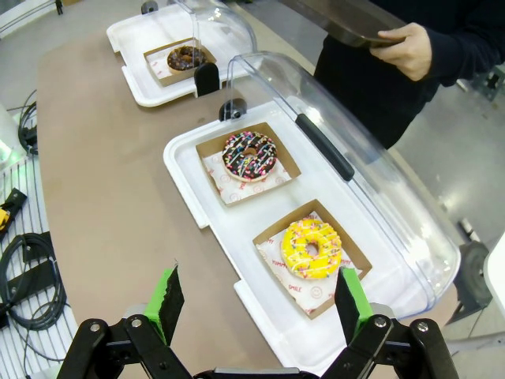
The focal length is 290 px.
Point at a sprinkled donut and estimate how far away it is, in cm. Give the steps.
Pixel: (249, 153)
Opposite edges: (222, 156), (276, 156)
Span in the image = 276 - 222 = 54 px
Actual span ≈ 9.0 cm
Depth = focal length · actual span / span in the image = 290 · 9.0 / 54 = 48.3 cm
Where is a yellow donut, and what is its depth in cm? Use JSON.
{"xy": [305, 232], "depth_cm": 41.9}
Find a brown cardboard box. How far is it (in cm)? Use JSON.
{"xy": [355, 253], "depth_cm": 41.7}
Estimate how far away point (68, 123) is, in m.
0.54
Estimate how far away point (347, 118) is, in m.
0.34
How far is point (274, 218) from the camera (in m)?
0.46
